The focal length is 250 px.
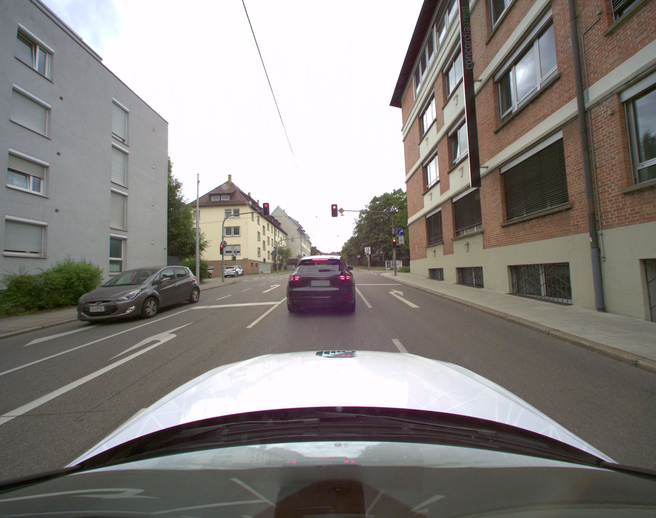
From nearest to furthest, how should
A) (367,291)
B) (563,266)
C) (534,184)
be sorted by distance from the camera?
(563,266) → (534,184) → (367,291)

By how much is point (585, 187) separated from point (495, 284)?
15.3 ft

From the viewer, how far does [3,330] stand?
21.2 ft

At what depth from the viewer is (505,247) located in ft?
30.3

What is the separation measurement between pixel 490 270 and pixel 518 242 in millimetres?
1882

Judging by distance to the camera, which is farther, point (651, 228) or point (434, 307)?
point (434, 307)

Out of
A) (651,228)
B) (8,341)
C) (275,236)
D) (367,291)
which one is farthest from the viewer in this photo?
(275,236)

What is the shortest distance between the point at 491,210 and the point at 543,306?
471cm

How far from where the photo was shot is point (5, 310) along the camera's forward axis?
8381 mm

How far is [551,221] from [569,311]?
8.99 ft

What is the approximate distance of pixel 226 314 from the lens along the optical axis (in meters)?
7.22

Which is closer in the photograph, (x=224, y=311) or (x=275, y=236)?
(x=224, y=311)

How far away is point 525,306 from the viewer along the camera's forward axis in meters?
6.86

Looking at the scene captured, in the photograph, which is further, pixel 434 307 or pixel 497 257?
pixel 497 257

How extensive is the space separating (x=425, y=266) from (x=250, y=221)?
31090 mm

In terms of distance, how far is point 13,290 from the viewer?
402 inches

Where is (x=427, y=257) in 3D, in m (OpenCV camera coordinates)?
(6.58, 0.01, 17.10)

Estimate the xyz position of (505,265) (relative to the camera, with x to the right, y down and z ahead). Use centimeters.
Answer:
(650, 30, 921)

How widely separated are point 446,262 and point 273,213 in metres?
62.3

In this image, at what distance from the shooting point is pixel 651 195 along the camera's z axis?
16.2ft

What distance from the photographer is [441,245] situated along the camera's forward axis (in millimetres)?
14716

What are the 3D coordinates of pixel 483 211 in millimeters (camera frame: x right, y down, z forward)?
(6474, -1935, 10514)

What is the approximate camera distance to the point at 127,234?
15541mm
